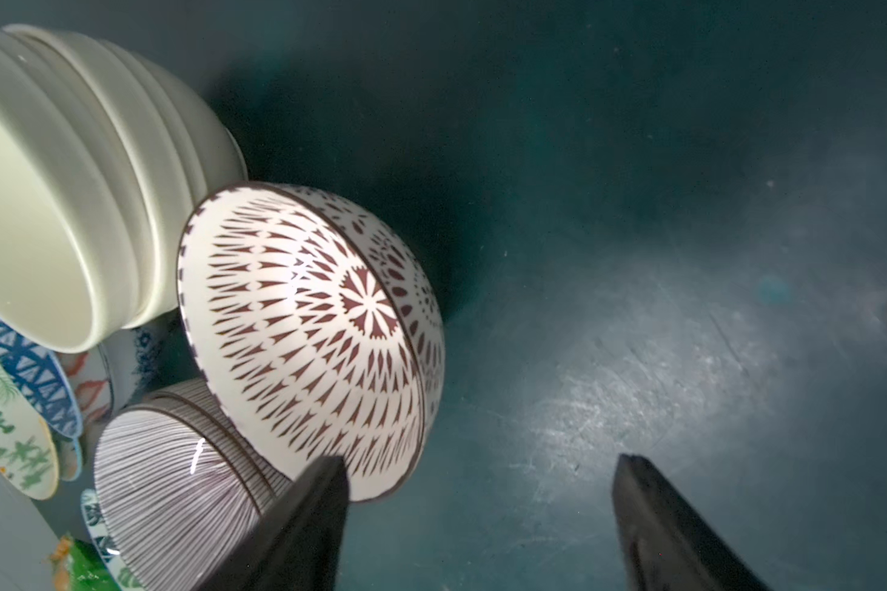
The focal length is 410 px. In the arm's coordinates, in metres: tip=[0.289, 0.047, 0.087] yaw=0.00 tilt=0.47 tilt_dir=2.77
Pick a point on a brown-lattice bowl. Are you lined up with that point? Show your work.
Brown-lattice bowl: pixel (304, 335)
Going straight down, the gripper lands at: (552, 330)
Error right in the picture ≈ -0.105 m
Error up in the picture ≈ -0.011 m
Picture right, in the arm's axes = (cos(yaw), sin(yaw)) = (cos(0.00), sin(0.00)) = (1.000, 0.000)
Picture up, in the arm's axes = (-sin(yaw), cos(yaw)) = (0.000, 1.000)
Move = error right × picture right + error up × picture up = -0.105 × (1.000, 0.000) + (-0.011) × (0.000, 1.000) = (-0.105, -0.011) m
Goal = tip + move = (0.289, 0.047) + (-0.105, -0.011) = (0.184, 0.036) m
Length of the move = √((-0.105)² + (-0.011)²) = 0.106 m
Lined up (within 0.02 m)? 0.106 ≥ 0.02, so no
